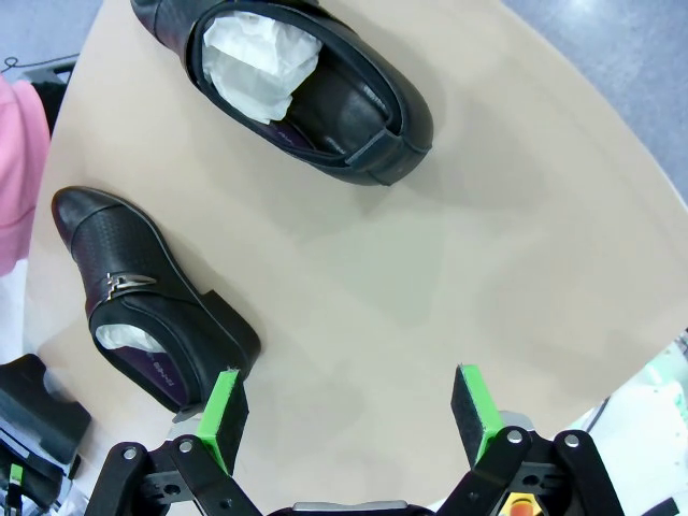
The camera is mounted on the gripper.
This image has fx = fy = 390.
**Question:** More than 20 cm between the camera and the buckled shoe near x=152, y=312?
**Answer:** Yes.

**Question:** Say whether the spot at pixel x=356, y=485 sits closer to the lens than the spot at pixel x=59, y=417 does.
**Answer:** Yes.

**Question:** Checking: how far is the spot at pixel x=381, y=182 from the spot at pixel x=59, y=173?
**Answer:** 37.2 cm.

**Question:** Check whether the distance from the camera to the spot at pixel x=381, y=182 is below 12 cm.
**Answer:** No.

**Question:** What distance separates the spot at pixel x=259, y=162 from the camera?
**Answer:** 28.2 cm.

